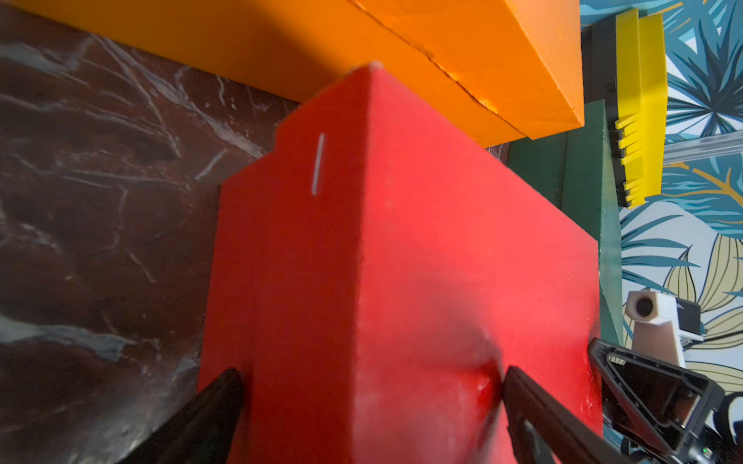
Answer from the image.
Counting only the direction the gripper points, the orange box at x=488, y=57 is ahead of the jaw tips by 3.4 in.
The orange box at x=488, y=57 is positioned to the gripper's right.
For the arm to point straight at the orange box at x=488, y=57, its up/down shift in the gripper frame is 4.0 in up.
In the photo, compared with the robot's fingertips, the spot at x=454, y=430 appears lower.
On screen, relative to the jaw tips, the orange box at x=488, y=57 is higher.
